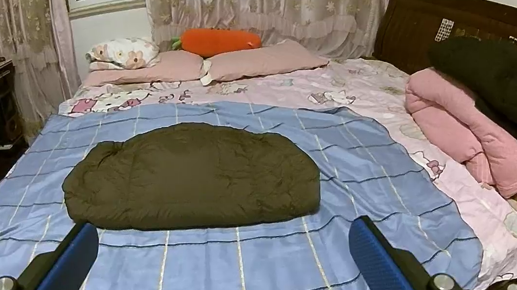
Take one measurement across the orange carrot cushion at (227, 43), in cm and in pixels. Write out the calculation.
Real size ≈ 56.2 cm
Edge pixels: (172, 43), (261, 43)
Size in pixels = 261 - 172 = 89 px
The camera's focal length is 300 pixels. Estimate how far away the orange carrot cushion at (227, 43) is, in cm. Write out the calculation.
Depth = focal length * real size / size in pixels = 300 * 56.2 / 89 = 189.4 cm
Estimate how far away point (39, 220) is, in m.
0.651
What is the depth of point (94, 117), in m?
1.196
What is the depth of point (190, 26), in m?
1.847
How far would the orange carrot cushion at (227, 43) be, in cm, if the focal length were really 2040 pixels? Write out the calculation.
Depth = focal length * real size / size in pixels = 2040 * 56.2 / 89 = 1288.2 cm
